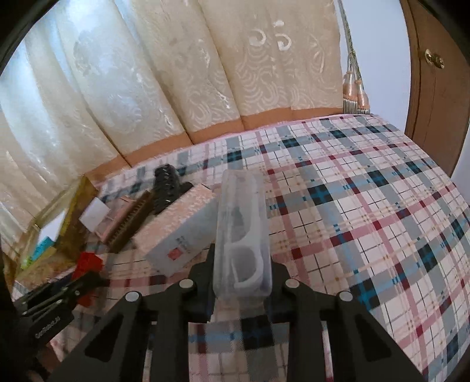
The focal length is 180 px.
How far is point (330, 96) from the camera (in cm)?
25.8
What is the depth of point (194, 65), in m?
0.207
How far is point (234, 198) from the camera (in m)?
0.100
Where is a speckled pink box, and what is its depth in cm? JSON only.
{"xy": [183, 230], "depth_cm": 13.2}
